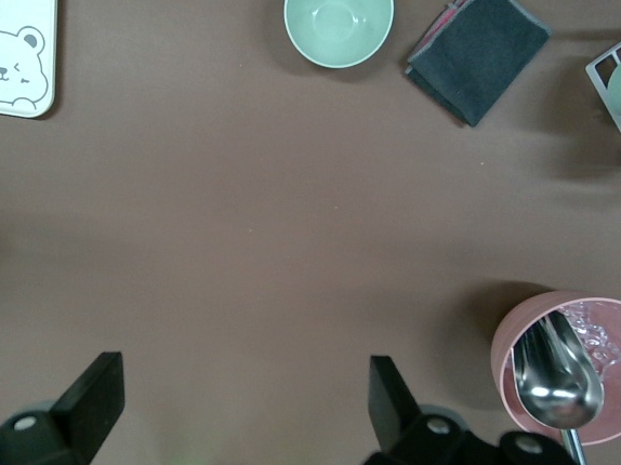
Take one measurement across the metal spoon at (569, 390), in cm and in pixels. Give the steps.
Physical size ~ 9.4 cm
Edge pixels: (528, 411), (597, 377)
Apparent size = sqrt((597 - 528)**2 + (411 - 377)**2) = 77 px
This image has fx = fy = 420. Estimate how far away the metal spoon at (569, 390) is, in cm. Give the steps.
Distance = focal length * physical size / apparent size = 420 * 9.4 / 77 = 51.3 cm
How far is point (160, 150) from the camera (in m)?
0.546
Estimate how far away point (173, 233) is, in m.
0.568
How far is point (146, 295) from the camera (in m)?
0.588
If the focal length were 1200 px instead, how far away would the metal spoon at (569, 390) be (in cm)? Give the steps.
Distance = focal length * physical size / apparent size = 1200 * 9.4 / 77 = 146.5 cm
